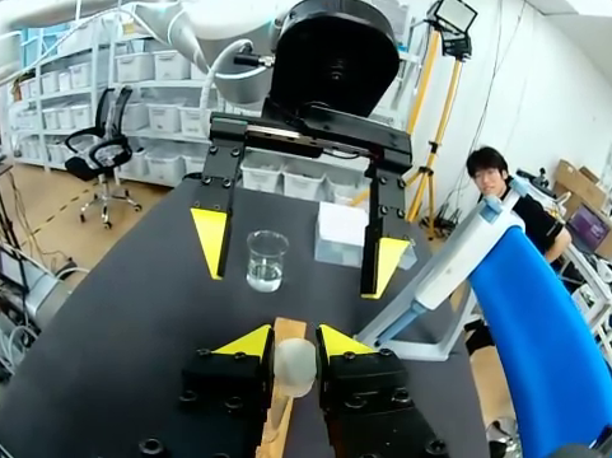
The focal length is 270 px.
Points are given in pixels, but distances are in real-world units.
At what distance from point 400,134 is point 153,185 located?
2.491 metres

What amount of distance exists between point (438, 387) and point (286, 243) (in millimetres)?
330

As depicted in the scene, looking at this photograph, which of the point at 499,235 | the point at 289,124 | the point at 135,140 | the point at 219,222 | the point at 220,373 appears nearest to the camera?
the point at 220,373

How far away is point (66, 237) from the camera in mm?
1366

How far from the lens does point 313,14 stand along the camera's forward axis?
9.7cm

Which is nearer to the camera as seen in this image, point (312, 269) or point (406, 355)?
point (406, 355)

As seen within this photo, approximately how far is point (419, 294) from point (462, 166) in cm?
244.7

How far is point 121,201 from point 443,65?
2.915 metres

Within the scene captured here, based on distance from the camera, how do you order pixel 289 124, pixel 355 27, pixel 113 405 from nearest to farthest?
pixel 355 27
pixel 289 124
pixel 113 405

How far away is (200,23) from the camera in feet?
0.690

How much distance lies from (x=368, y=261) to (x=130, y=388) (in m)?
0.324

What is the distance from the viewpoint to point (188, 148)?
2050 millimetres

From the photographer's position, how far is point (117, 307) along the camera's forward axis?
333mm

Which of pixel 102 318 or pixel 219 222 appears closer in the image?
pixel 219 222

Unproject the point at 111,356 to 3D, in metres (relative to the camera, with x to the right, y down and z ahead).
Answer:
(-0.264, 0.175, 0.264)

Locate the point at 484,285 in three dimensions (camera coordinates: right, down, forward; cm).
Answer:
(15.5, 4.9, 19.3)

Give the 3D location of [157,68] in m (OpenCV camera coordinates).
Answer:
(-1.087, -1.197, 1.497)

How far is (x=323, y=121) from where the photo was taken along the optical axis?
15.4 cm

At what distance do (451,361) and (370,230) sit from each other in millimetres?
350

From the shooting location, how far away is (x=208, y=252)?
132 mm

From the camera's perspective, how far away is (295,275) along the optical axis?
479mm

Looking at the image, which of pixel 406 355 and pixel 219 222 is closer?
pixel 219 222

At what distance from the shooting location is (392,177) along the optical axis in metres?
0.169
